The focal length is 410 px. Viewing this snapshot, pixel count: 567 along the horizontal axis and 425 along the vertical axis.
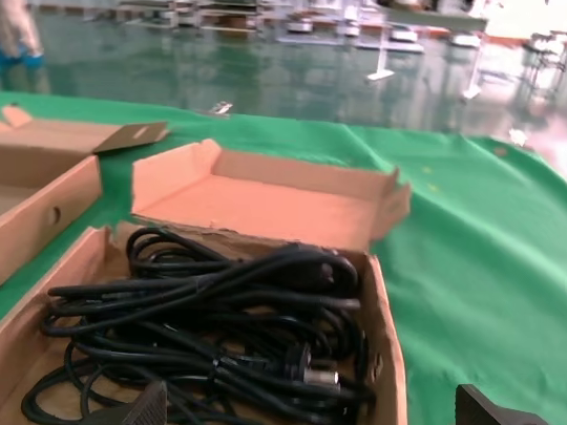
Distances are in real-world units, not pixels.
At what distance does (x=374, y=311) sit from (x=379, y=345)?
2.9 cm

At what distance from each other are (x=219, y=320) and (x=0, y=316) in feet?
0.596

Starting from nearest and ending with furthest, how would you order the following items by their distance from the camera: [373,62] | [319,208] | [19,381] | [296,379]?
[296,379], [19,381], [319,208], [373,62]

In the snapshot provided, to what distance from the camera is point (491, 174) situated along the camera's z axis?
0.578 m

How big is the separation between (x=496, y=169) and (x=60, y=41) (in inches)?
203.39

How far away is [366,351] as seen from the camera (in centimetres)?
28.6

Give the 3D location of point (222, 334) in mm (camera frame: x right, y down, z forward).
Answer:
(-47, 94, 315)

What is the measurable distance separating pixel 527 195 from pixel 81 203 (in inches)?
21.44

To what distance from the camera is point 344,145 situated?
0.645m

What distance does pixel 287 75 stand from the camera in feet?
12.203

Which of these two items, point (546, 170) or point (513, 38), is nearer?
point (546, 170)

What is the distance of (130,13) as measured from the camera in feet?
17.646

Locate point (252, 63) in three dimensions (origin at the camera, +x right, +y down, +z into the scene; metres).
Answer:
(-0.296, -1.440, 4.033)

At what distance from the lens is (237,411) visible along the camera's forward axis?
0.260 m

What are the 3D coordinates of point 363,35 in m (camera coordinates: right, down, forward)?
(0.926, -2.039, 4.747)

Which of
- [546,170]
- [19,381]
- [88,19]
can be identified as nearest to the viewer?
[19,381]

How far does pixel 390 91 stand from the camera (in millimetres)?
3409

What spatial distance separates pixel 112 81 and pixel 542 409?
3785 mm

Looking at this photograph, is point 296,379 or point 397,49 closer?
point 296,379

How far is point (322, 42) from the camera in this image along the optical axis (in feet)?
15.718

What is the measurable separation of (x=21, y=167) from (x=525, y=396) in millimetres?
555

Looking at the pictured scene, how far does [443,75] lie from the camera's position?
3.859 metres
